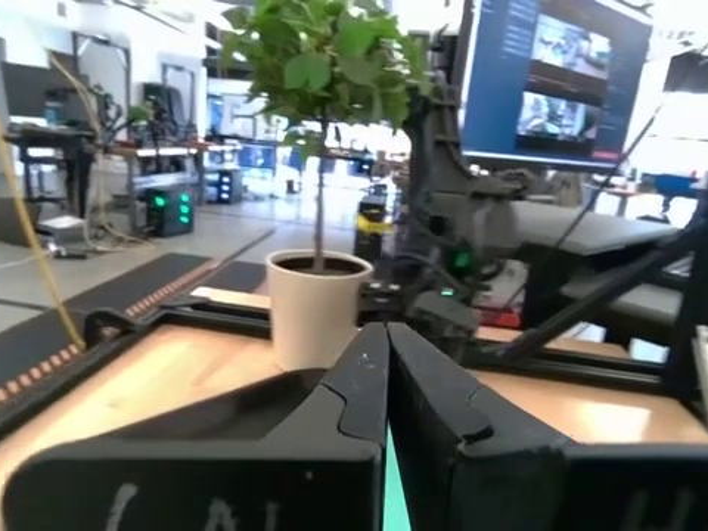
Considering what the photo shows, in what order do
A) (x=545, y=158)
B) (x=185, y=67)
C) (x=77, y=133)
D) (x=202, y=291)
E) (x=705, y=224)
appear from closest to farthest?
(x=705, y=224)
(x=202, y=291)
(x=545, y=158)
(x=77, y=133)
(x=185, y=67)

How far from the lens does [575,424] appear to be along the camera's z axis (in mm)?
557

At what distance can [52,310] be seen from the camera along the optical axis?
8.521 feet

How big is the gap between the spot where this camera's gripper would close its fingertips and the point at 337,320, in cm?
46.8

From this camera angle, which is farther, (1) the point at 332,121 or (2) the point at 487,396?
(1) the point at 332,121

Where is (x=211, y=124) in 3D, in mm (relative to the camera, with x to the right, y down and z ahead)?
(-1663, -1640, 5519)

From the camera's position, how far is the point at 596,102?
1214 millimetres

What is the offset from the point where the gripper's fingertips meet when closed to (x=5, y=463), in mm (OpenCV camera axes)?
(-305, 149, 283)

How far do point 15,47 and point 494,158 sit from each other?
214.49 inches

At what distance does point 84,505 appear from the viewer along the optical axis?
0.03 metres

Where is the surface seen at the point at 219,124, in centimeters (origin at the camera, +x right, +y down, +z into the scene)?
(-158.1, -164.3, 553.4)

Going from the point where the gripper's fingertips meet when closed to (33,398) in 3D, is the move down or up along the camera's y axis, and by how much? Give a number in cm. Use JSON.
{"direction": "down", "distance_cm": 11.4}

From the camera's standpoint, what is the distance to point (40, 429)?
1.441 ft

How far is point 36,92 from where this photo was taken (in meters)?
3.54

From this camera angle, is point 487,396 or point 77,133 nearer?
point 487,396

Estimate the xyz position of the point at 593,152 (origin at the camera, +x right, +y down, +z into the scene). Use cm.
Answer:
(62.1, -29.2, 125.6)

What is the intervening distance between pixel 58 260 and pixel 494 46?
3.44m

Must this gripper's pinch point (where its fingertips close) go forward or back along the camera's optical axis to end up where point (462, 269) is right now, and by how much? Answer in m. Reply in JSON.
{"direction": "forward", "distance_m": 0.363}

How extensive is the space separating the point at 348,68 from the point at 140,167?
4451 mm

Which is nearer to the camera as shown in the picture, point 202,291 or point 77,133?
point 202,291

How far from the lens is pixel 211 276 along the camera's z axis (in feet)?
10.91

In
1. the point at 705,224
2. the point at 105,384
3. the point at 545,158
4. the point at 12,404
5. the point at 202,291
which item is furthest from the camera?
the point at 545,158

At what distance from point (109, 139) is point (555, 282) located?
4073 millimetres

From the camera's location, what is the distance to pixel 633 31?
1.23 meters

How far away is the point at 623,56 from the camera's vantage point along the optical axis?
1.23 m

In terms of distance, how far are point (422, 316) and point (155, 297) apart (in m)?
2.78

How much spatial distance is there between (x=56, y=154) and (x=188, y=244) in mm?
1343
